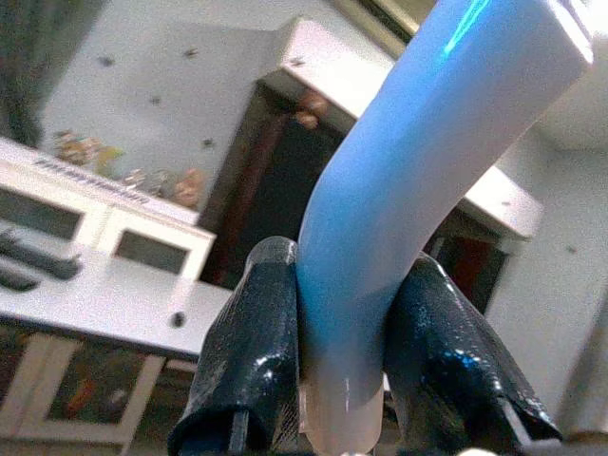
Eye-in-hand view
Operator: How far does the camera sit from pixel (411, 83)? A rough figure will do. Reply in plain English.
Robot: From where the picture was taken, pixel (411, 83) is about 6 centimetres away.
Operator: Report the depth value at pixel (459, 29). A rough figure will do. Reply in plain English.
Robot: Pixel (459, 29) has a depth from the camera of 6 centimetres.
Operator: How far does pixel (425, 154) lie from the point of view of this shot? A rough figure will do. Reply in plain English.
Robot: From the lens, pixel (425, 154) is about 6 centimetres away.
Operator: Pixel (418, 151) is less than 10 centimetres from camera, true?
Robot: Yep
